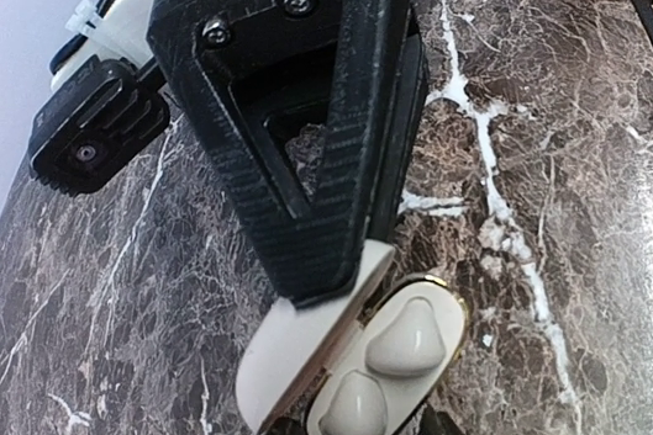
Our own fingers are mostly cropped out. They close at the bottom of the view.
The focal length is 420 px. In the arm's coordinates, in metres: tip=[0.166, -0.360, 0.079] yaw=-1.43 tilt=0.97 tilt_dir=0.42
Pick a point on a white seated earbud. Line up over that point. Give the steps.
White seated earbud: pixel (407, 349)
Going straight down, the gripper lands at: (363, 432)
Error right in the image: about 0.015 m
Error up in the image: about 0.018 m
Image right, in the arm's axes = (cos(yaw), sin(yaw)) = (cos(-1.43), sin(-1.43)) = (0.140, -0.990)
Image up, in the arm's axes = (-sin(yaw), cos(yaw)) = (0.990, 0.140)
Move = error right * image right + error up * image up = 0.015 * (0.140, -0.990) + 0.018 * (0.990, 0.140) = (0.020, -0.012) m
New position = tip + move = (0.166, -0.360) + (0.020, -0.012) = (0.186, -0.372) m
Distance to move = sqrt(0.020^2 + (-0.012)^2) = 0.023 m
Lined up already (within 0.02 m)? 0.023 >= 0.02, so no
